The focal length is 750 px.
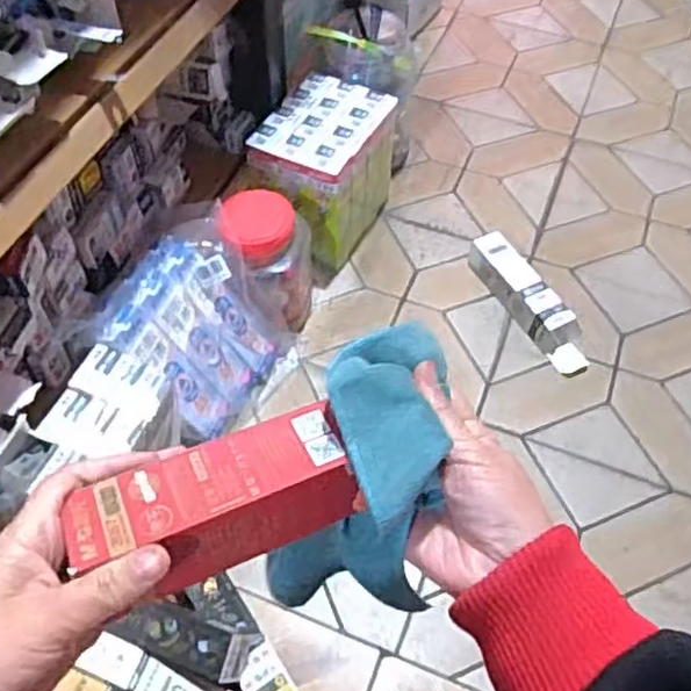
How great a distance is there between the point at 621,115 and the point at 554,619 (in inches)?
43.95

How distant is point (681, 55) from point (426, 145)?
54.4 cm

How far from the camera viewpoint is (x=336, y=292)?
103.5 centimetres

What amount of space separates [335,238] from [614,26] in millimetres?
792

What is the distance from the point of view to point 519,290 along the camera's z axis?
3.260 feet

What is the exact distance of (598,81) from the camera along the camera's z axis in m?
1.308

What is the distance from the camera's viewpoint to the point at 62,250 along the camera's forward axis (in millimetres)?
766

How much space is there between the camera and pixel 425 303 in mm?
1021

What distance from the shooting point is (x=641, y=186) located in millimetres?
1157

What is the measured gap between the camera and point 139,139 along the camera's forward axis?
884 mm

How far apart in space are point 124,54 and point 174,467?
0.492 metres

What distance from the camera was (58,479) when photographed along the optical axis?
1.203ft

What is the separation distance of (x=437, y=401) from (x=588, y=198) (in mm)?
853

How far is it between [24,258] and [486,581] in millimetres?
521

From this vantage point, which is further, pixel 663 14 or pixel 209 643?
pixel 663 14

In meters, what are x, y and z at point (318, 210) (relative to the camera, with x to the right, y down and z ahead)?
(-0.035, -0.176, 0.979)

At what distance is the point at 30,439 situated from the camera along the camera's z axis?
67.1 cm

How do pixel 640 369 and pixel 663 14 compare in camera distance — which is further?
pixel 663 14

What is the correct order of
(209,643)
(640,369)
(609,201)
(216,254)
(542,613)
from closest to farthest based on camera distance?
(542,613), (209,643), (216,254), (640,369), (609,201)

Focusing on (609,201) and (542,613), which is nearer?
(542,613)

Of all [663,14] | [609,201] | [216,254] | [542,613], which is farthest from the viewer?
[663,14]

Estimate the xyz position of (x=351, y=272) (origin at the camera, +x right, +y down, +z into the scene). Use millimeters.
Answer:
(8, -103, 1052)

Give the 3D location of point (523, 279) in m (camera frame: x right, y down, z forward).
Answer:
(0.237, -0.088, 1.001)
